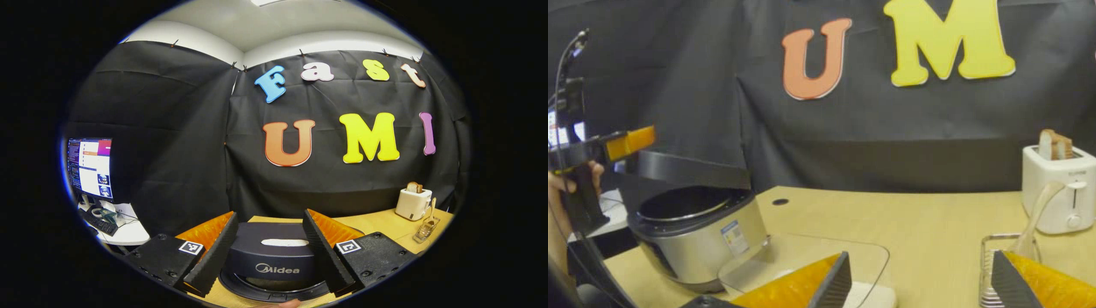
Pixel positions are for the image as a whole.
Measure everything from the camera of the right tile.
From where this photo was taken, how far away is the spot at (x=787, y=124)?
A: 1076mm B: 2077mm C: 557mm
A
Can you tell me whether the rice cooker located at (x=696, y=235) or the spot at (x=1011, y=229) is closer to the camera?
A: the rice cooker located at (x=696, y=235) B: the spot at (x=1011, y=229)
A
Please tell me whether the spot at (x=732, y=26) or the white toaster located at (x=1044, y=174) is farther from the camera.
A: the spot at (x=732, y=26) B: the white toaster located at (x=1044, y=174)
A
